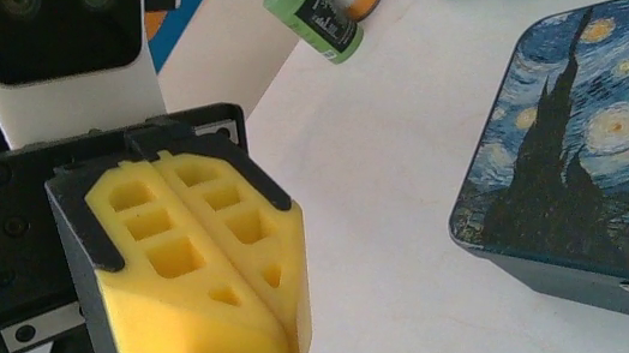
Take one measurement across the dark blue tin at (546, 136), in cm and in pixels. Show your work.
Real size ≈ 14.2 cm
Edges: (546, 17), (546, 293)
Size in the image = 293 − 17 = 276 px
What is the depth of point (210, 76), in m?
0.699
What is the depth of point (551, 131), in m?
0.212
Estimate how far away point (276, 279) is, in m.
0.099
